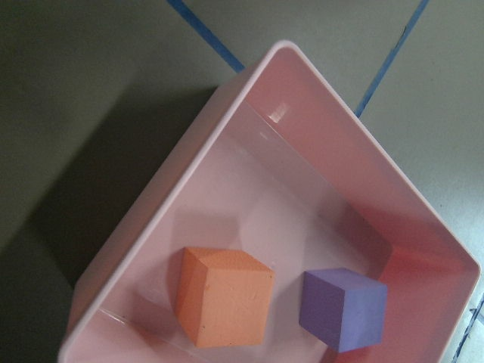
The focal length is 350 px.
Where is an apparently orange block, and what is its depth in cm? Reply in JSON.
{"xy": [224, 285], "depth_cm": 27.5}
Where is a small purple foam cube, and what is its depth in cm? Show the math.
Position in the image: (343, 302)
Endpoints: (301, 306), (383, 314)
Apparent size = √((383 - 301)² + (314 - 306)²) = 82 px
Actual size ≈ 8.2 cm
Distance = focal length · actual size / apparent size = 350 · 8.2 / 82 = 35.0 cm
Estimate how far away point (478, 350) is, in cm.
59.0
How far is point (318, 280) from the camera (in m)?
0.367
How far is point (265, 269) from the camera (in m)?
0.293
